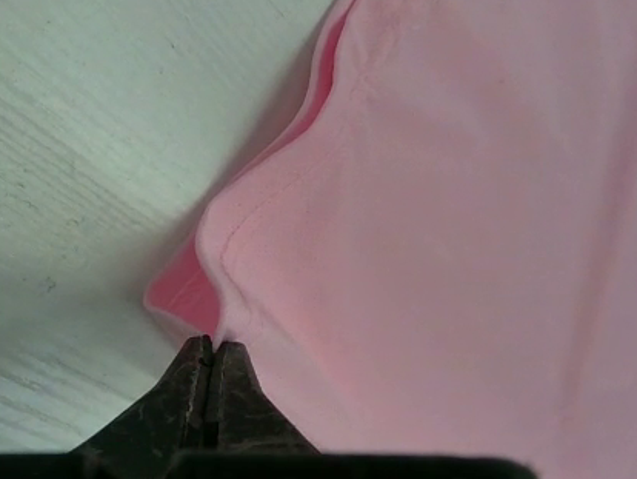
Next: depth of the surface at (276, 168) minus depth of the surface at (51, 93).
Options: 4.5 cm | 2.2 cm
4.5 cm

The surface at (397, 68) is how far from the surface at (276, 168)?
Options: 3.7 cm | 2.5 cm | 5.6 cm
5.6 cm

What's the camera depth reading for the surface at (397, 68)?
Options: 35.2 cm | 11.8 cm | 20.4 cm
20.4 cm

Calculate the distance from the surface at (283, 422) to the surface at (51, 93).
Options: 9.4 cm | 6.0 cm
9.4 cm

Of the surface at (314, 284) and the surface at (283, 422), which sits deeper in the scene?
Options: the surface at (283, 422) | the surface at (314, 284)
the surface at (314, 284)

Measure the surface at (314, 284) to the surface at (383, 46), straight line.
Options: 7.8 cm | 37.2 cm | 3.6 cm | 17.0 cm
7.8 cm

Is the surface at (320, 430) less than 13 cm away from where the picture was taken?
Options: No | Yes
No

